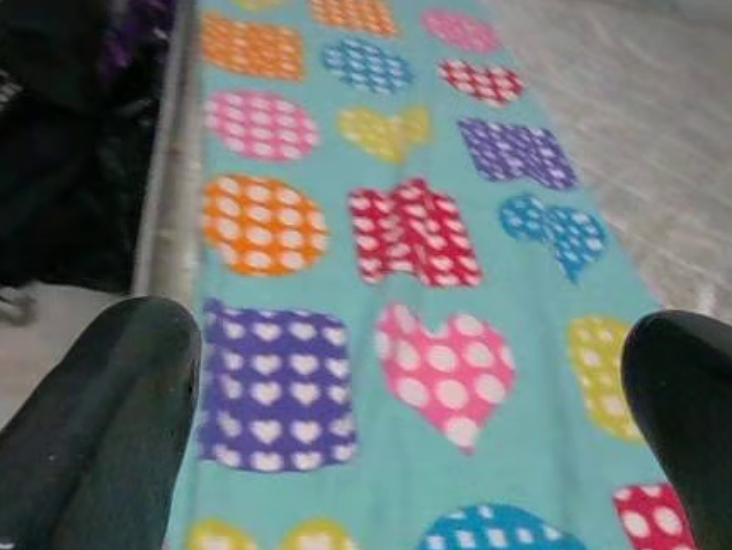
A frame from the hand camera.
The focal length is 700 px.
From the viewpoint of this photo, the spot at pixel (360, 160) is 20.0 inches away.
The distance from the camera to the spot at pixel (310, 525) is 11.4 inches.
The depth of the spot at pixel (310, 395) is 13.4 inches.
